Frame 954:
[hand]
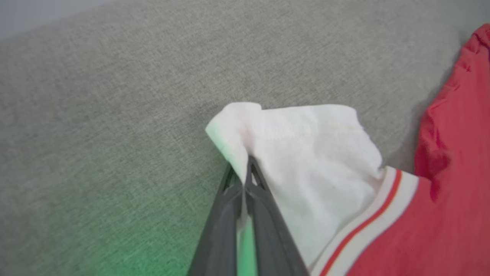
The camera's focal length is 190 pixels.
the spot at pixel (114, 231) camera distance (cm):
10.6
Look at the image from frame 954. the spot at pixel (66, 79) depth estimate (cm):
12.8
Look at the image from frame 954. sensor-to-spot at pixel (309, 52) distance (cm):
17.3
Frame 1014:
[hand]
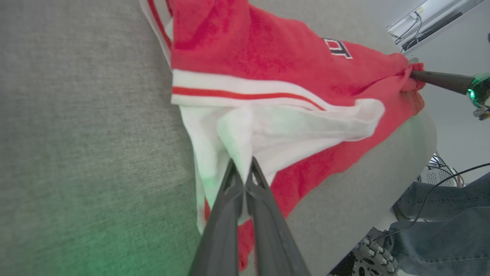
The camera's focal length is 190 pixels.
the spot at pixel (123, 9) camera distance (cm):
13.0
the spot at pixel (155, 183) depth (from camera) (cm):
10.4
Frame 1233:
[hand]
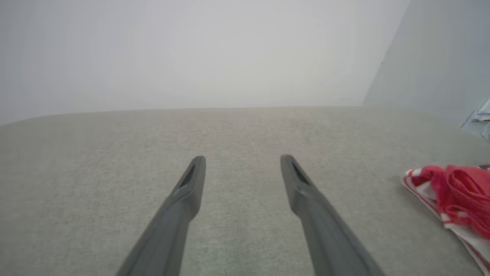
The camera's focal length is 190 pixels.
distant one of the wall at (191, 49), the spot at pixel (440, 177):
wall at (191, 49)
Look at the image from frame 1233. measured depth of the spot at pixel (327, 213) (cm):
6.9
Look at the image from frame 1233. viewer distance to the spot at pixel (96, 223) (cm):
17.0
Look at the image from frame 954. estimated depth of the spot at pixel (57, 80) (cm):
12.7
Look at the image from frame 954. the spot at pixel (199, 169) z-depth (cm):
12.4
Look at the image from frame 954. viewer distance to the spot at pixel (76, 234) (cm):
10.2
